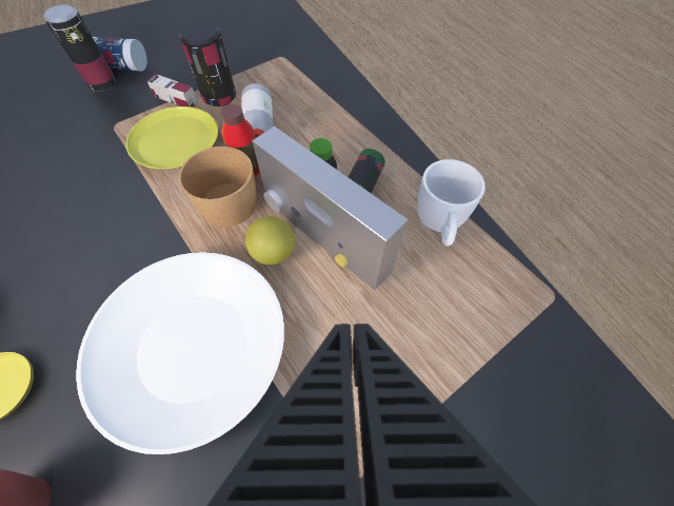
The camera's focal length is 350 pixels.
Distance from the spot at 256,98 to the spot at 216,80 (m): 0.09 metres
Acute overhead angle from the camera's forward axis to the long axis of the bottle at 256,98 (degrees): 8°
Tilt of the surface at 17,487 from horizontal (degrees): 83°
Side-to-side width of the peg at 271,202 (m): 0.03 metres
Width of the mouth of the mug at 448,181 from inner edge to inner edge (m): 0.08 metres
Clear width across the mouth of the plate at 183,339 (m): 0.23 metres
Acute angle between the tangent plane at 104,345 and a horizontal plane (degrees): 33°
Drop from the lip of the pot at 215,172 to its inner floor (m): 0.07 metres
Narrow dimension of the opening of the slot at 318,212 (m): 0.03 metres
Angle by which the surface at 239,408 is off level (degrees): 37°
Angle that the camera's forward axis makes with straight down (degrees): 30°
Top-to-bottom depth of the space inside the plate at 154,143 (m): 0.01 metres
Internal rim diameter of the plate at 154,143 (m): 0.15 metres
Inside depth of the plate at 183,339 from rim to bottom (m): 0.03 metres
